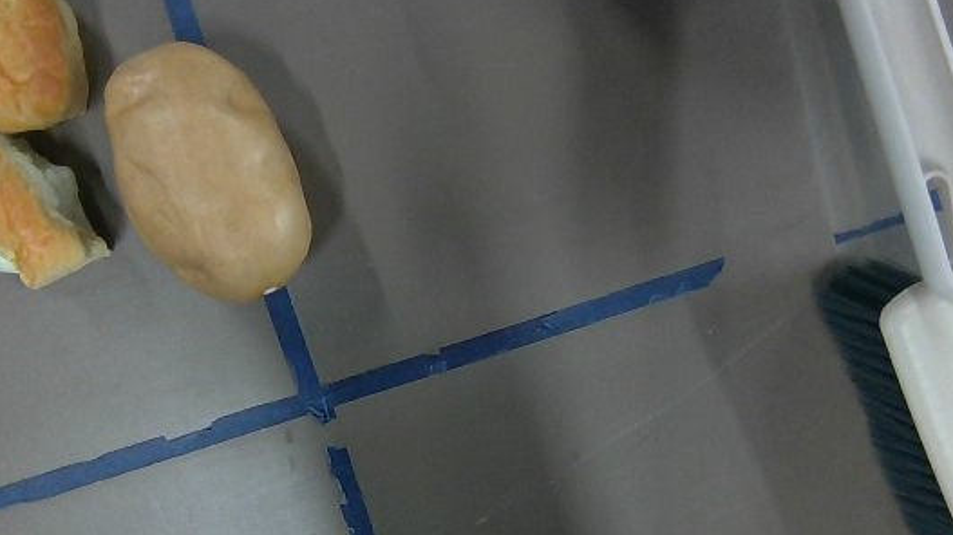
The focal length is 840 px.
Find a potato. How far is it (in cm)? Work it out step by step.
Pixel: (205, 163)
Edge pixels: (147, 52), (262, 294)
Span in the image = √((262 − 147)² + (294 − 52)²) = 268 px
Real span ≈ 9.0 cm
Depth = focal length × real span ÷ span in the image = 840 × 9.0 ÷ 268 = 28.2 cm
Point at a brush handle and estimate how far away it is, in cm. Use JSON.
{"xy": [935, 338], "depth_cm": 31.9}
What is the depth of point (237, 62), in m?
0.33
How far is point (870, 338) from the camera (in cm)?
36.5
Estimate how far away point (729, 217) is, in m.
0.36
